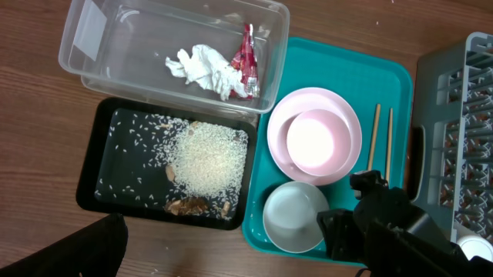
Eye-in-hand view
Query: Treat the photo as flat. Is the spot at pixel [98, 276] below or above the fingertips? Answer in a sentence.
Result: The spot at pixel [98, 276] appears below the fingertips in the photo.
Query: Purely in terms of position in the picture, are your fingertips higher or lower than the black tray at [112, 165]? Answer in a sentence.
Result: The fingertips are lower in the picture.
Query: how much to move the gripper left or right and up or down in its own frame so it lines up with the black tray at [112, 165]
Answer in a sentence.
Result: The gripper should go 9.3 inches left and 6.3 inches down.
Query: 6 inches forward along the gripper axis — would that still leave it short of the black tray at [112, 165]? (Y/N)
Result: Y
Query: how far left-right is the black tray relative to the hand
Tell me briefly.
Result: Should be 9.3 inches left.
